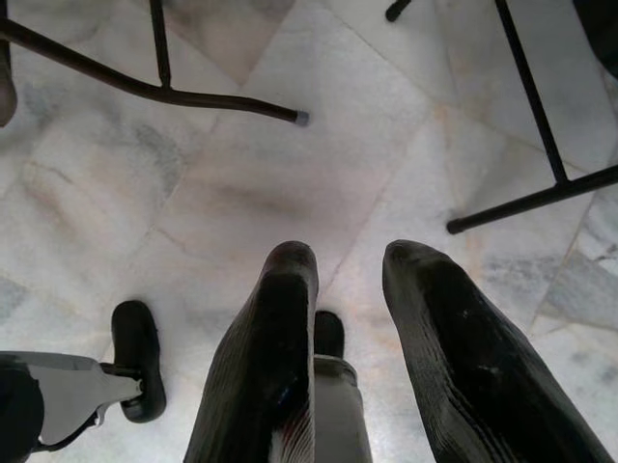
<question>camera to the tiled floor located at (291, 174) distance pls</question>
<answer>approx. 67.8 cm</answer>
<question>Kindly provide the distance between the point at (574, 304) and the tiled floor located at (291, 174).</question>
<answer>approx. 51.9 cm</answer>
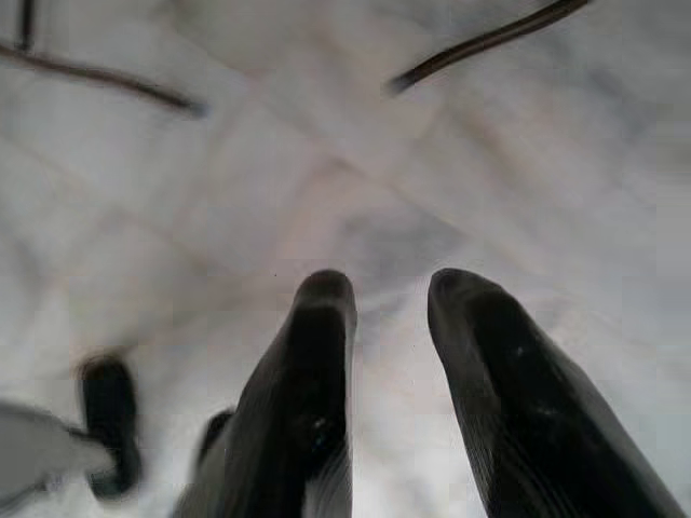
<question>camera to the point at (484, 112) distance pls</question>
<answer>approx. 75.3 cm</answer>
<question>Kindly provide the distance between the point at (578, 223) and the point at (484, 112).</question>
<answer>approx. 24.6 cm</answer>
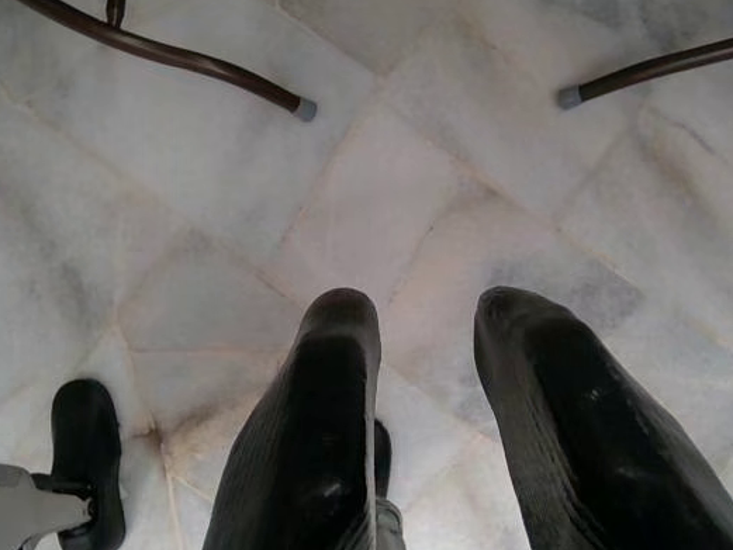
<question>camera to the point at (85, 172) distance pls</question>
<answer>approx. 69.8 cm</answer>
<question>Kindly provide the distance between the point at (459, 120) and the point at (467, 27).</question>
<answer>approx. 12.7 cm</answer>
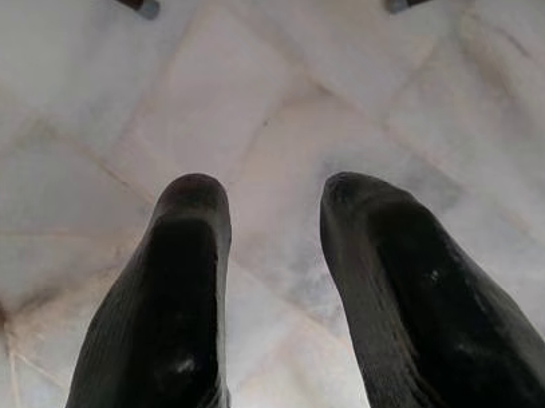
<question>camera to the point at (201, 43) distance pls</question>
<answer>approx. 68.8 cm</answer>
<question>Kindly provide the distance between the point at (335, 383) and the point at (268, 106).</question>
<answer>approx. 34.7 cm</answer>
